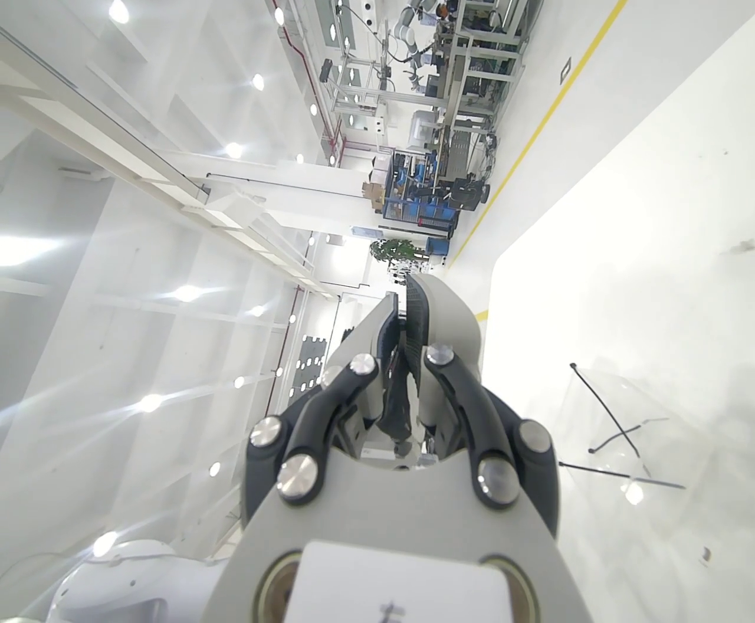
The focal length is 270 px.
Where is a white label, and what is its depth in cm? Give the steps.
Position in the image: (342, 583)
Edge pixels: (295, 581), (506, 581)
Apparent size = 506 - 295 = 211 px
Physical size ≈ 3.6 cm
Distance = focal length · physical size / apparent size = 270 · 3.6 / 211 = 4.6 cm
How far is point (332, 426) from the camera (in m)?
0.072
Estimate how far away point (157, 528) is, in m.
4.263
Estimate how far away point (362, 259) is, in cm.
719.6
